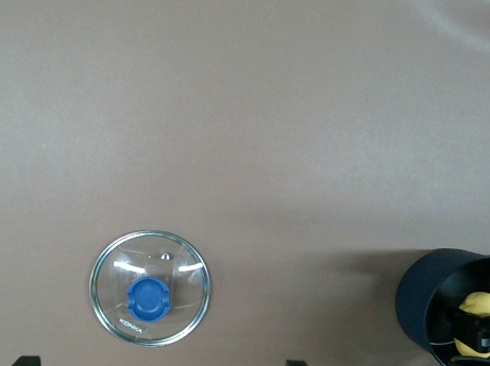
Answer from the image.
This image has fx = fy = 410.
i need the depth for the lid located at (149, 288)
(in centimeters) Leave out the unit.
53.5
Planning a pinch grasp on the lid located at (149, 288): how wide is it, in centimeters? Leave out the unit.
17.1
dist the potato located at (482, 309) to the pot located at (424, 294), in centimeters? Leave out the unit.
6.7
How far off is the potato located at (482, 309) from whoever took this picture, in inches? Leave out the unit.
20.7
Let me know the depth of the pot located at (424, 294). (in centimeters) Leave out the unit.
54.9
